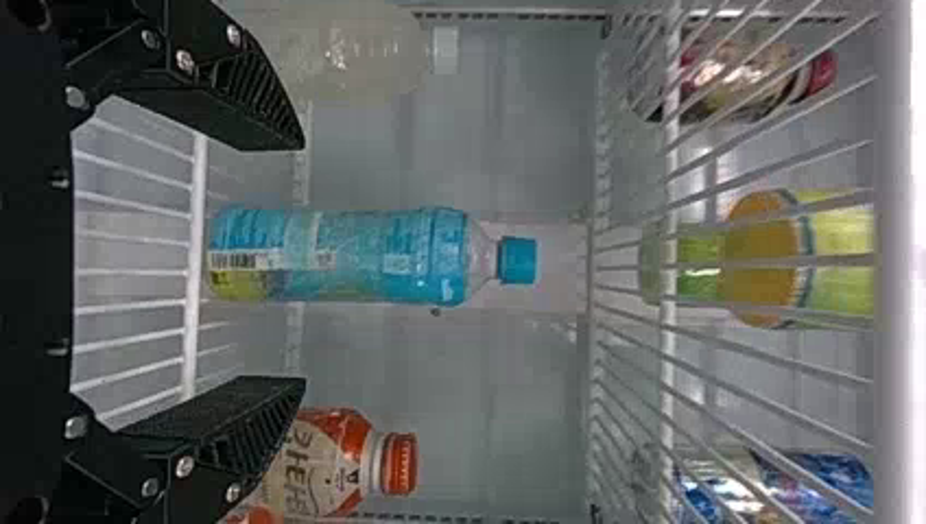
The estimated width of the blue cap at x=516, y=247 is 0.9 inches.
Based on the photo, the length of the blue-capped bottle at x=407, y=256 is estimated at 7.9 inches.
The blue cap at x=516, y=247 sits 11.7 inches from the camera.
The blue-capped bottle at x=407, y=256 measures 2.1 inches across.
